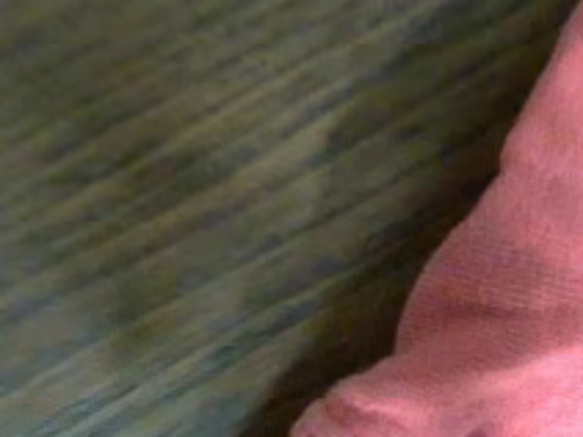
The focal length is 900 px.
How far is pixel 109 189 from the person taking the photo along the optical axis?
0.12 m

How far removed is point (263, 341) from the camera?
4.67 inches

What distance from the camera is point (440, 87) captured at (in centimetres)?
11.4

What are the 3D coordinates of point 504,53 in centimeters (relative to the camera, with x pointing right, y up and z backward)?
(2.8, 2.1, -11.4)

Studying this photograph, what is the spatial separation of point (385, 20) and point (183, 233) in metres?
0.04

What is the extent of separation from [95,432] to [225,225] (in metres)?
0.03

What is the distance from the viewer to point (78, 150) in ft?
0.38

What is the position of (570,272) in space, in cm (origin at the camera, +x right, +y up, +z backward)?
(3.4, -0.7, -10.9)

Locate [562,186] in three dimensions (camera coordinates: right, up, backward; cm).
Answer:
(3.3, 0.4, -10.8)

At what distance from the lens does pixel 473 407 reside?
4.29 inches

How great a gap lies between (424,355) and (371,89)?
34 millimetres

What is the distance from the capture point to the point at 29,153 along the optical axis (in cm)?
11.4

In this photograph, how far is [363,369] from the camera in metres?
0.12

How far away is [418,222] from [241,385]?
3.2 cm

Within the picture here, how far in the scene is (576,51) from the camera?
0.351 ft

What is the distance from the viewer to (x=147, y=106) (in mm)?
114

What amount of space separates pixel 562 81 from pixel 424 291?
0.03 m

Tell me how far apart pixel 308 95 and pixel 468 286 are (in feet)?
0.10
